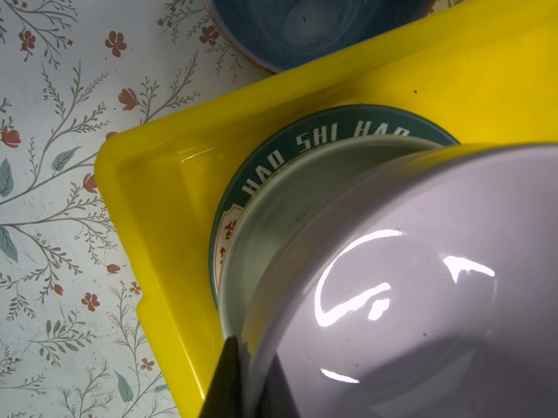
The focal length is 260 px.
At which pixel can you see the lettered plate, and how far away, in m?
(278, 159), 0.180 m

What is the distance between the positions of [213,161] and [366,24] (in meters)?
0.144

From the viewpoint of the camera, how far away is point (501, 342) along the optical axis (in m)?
0.130

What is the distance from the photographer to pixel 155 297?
135 mm

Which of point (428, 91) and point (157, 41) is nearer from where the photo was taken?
point (157, 41)

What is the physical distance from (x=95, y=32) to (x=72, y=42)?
2.0cm

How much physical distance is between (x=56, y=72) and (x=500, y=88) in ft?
1.162

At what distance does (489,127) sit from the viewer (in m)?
0.234

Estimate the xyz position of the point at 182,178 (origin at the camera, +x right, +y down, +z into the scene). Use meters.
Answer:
(-0.080, -0.024, 0.207)

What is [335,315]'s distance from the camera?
0.126 meters

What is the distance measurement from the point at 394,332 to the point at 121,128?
0.229m

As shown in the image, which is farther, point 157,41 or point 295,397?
point 157,41

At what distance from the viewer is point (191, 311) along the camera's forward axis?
0.161m

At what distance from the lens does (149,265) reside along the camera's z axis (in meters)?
0.131

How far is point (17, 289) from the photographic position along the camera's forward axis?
218 mm

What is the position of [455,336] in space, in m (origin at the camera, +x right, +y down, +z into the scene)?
(0.081, 0.055, 0.135)

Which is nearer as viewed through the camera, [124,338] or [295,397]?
[295,397]

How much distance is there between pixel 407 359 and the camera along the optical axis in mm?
135
